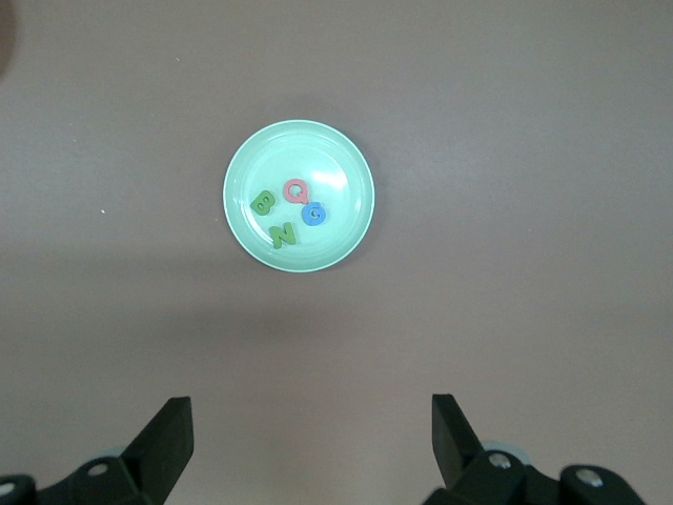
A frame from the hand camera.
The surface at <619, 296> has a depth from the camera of twenty-two inches.
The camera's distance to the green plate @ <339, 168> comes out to twenty-two inches.
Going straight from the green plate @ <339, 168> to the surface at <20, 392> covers twenty-three inches.
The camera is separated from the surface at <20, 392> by twenty-four inches.
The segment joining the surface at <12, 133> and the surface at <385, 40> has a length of twenty inches.
